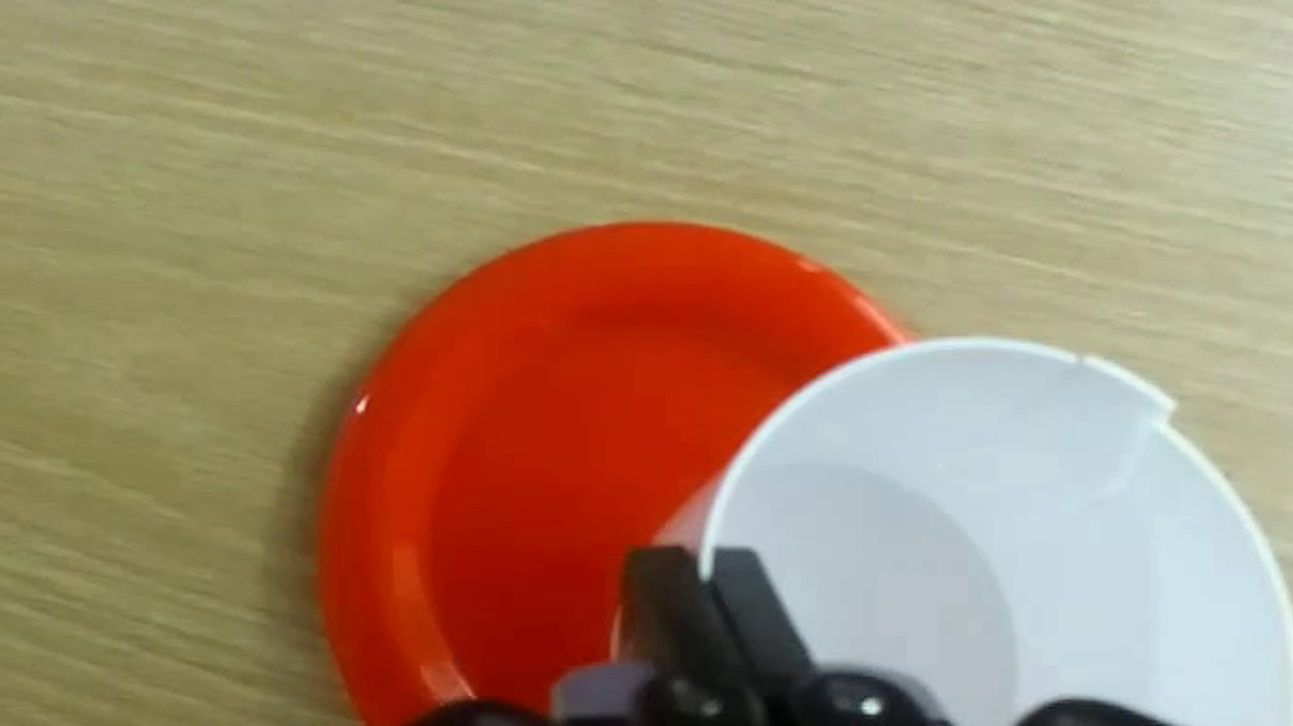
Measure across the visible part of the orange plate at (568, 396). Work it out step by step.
Real size ~ 12.2 cm
Edges: (340, 669), (744, 235)
Size in pixels = sqrt((744 - 340)**2 + (669 - 235)**2) = 593 px
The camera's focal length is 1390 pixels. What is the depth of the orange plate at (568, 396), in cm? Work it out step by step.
Depth = focal length * real size / size in pixels = 1390 * 12.2 / 593 = 28.6 cm
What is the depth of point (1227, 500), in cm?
18.2
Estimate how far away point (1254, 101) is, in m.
0.289
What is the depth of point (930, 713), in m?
0.127
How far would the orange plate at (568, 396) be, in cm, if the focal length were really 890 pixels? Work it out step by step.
Depth = focal length * real size / size in pixels = 890 * 12.2 / 593 = 18.3 cm
